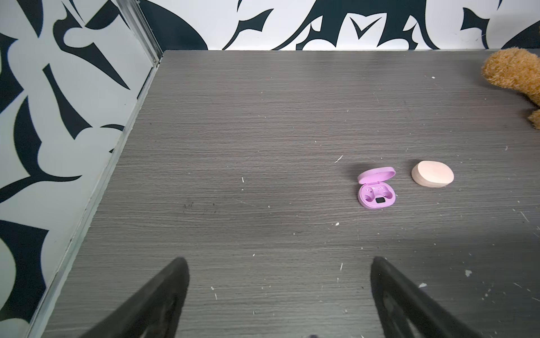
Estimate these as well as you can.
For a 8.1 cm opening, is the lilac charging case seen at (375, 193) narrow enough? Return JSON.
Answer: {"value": true}
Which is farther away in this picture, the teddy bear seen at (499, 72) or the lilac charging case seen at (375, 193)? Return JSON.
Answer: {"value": "teddy bear"}
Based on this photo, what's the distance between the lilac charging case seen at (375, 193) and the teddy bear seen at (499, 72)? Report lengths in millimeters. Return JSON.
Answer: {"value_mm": 412}
